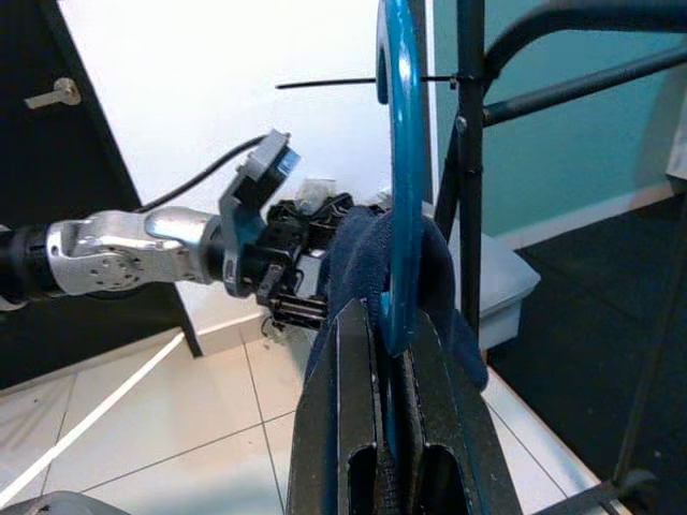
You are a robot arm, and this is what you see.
Question: Camera distance of point column 404, row 112? I need it in millimeters.
Answer: 64 millimeters

Question: Camera distance of point column 258, row 207? I need it in millimeters.
Answer: 308 millimeters

Question: Camera distance of point column 121, row 239? I need it in millimeters.
Answer: 322 millimeters

Question: Camera distance of point column 399, row 361? I need it in millimeters.
Answer: 79 millimeters

Question: Camera distance of point column 456, row 146? I need it in millimeters.
Answer: 325 millimeters

